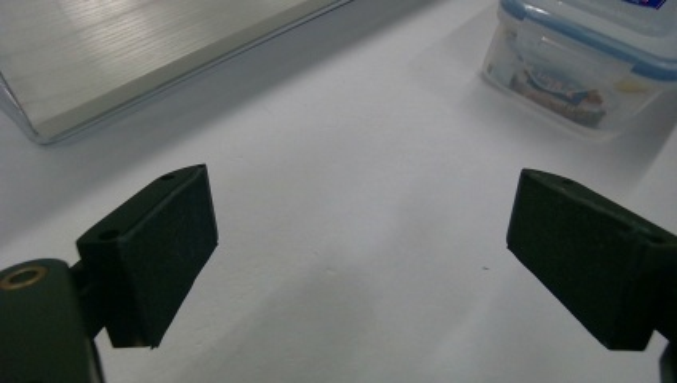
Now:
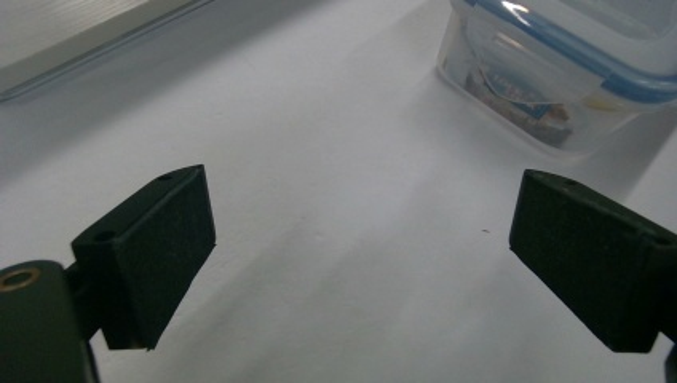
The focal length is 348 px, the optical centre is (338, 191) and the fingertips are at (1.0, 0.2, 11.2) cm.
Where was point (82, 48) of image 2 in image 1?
[123, 98]
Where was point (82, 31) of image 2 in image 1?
[124, 83]
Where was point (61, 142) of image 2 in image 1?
[99, 181]
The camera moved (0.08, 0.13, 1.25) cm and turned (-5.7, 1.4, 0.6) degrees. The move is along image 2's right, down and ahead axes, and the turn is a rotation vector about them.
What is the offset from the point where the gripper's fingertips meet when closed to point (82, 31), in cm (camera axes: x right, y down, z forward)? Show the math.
Same point in image 1: (124, 83)
Lens distortion: small
Corrected for the turn = (124, 83) rotated by (5.7, -1.4, -0.6) degrees = (102, 44)
Parallax in x = 102 − 82 = 20 px
Pixels from centre = 102 − 338 = -236 px
Depth = (focal length × move right − pixels from centre × move ahead) / parallax = (348 × 0.08 − (-236) × 1.25) / 20 = (27.84 − (-295)) / 20 = 322.84 / 20 = 16.1 cm
Right of the camera ≈ -12.0 cm
Down from the camera ≈ -7.5 cm
Offset = (right, down, depth) − fingertips = (-12.0, -7.5, 16.1) − (1.0, 0.2, 11.2) = (-13.0, -7.7, 4.9) cm
Between the fingers? no
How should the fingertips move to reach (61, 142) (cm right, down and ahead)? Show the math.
Same point in image 1: (99, 181)
Lens distortion: small
Corrected for the turn = (99, 181) rotated by (5.7, -1.4, -0.6) degrees = (84, 148)
Parallax in x = 84 − 61 = 23 px
Pixels from centre = 84 − 338 = -254 px
Depth = (focal length × move right − pixels from centre × move ahead) / parallax = (348 × 0.08 − (-254) × 1.25) / 23 = (27.84 − (-317.5)) / 23 = 345.34 / 23 = 15.0 cm
Right of the camera ≈ -12.1 cm
Down from the camera ≈ -2.1 cm
Offset = (right, down, depth) − fingertips = (-12.1, -2.1, 15.0) − (1.0, 0.2, 11.2) = (-13.1, -2.3, 3.8) cm
Between the fingers? no
